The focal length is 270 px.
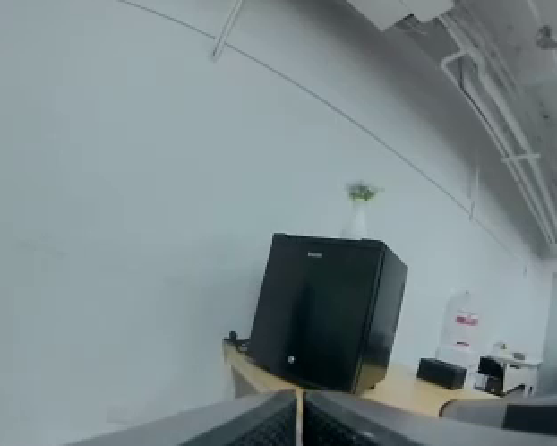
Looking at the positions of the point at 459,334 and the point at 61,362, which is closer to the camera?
the point at 61,362

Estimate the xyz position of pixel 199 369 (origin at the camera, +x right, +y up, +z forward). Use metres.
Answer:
(-0.358, -0.639, 1.067)

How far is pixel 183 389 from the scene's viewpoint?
1020mm

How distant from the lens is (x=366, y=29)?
6.322 ft

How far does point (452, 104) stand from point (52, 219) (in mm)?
3478

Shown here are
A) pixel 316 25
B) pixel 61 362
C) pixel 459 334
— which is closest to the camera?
pixel 61 362

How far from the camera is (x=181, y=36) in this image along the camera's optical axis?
3.918ft

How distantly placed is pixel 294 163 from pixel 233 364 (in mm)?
1027

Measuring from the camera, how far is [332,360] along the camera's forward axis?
2.358 feet

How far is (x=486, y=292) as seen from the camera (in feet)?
8.752

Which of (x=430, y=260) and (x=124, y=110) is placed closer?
(x=124, y=110)

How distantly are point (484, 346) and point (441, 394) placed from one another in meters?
2.739

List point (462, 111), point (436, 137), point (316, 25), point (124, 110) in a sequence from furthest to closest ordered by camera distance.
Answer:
1. point (462, 111)
2. point (436, 137)
3. point (316, 25)
4. point (124, 110)

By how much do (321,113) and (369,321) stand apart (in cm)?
127.2

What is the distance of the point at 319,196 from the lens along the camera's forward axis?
149.4 centimetres

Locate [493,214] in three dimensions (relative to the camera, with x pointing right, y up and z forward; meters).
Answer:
(2.764, 0.185, 2.915)

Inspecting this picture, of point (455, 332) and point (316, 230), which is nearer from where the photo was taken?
point (316, 230)

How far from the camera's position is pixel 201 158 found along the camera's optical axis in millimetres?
1192

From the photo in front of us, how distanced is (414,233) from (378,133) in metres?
0.803

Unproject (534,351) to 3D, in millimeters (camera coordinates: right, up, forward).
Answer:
(5418, -2594, 3897)

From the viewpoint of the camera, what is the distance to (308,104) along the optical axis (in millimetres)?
1531

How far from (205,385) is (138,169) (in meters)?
0.978

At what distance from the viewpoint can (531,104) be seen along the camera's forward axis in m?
2.281
